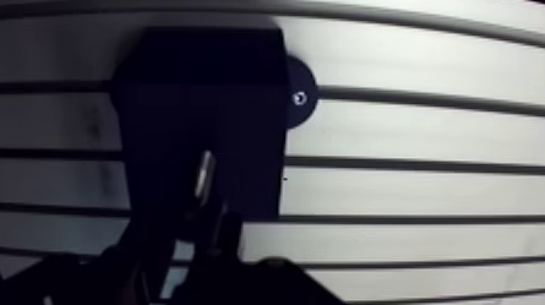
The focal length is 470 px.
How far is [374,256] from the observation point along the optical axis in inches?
13.98

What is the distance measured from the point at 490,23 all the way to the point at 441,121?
7.1cm

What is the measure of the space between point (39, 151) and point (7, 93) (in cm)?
4.8

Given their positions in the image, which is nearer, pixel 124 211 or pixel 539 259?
pixel 124 211

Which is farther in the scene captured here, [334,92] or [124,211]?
[124,211]

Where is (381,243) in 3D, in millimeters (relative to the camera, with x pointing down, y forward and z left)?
(69, 347, -83)

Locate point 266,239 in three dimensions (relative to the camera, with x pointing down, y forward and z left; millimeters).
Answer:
(63, 338, 4)

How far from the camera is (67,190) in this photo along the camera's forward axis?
306 millimetres

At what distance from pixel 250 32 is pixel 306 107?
54 millimetres

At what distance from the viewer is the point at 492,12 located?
0.801 feet

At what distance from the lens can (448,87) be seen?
27.2 cm

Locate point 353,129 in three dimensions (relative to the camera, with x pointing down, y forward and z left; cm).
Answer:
(-1.4, 28.8, -5.0)

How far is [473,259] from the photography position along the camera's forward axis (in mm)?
370

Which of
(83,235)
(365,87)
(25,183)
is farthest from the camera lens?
(83,235)

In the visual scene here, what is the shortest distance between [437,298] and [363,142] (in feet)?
0.637

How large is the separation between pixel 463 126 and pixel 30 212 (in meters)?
0.314

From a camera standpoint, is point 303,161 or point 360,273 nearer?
point 303,161

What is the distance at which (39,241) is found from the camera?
0.334 m

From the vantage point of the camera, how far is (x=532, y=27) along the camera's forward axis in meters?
0.249

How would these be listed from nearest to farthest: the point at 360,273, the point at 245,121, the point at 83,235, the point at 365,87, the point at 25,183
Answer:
the point at 245,121 < the point at 365,87 < the point at 25,183 < the point at 83,235 < the point at 360,273

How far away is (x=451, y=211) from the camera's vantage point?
0.331m

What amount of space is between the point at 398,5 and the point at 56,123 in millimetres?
217

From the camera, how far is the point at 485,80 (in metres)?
0.269
